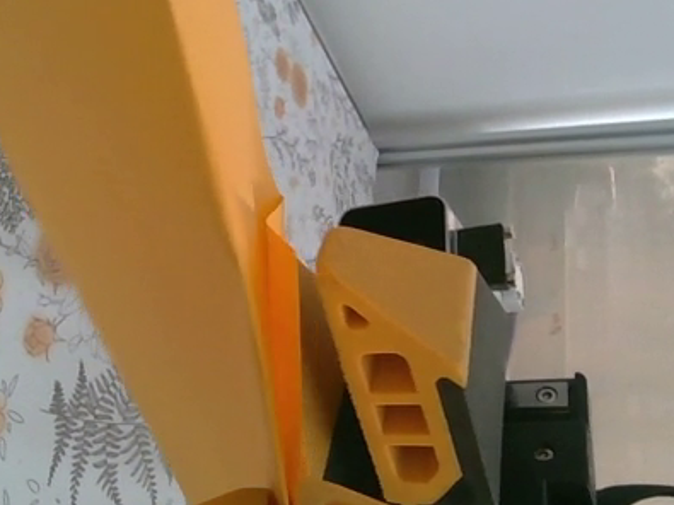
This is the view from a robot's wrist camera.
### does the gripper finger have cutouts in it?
Yes, several openings.

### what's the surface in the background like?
It's a pale surface printed with grey ferns and orange flowers.

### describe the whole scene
A large orange-yellow sheet, likely paper, with a creased fold runs down the left side, next to an orange gripper finger with black parts. Behind it is a pale surface with a plant and flower print. On the right there's a plain pale grey area, a silvery strip and a beige area, with some black hardware in front.

### Next: the surface at (101, 4) or the surface at (357, 273), which is closer to the camera?
the surface at (101, 4)

### what's the real distance the surface at (473, 81) to the paper at (104, 166)
77.2 centimetres

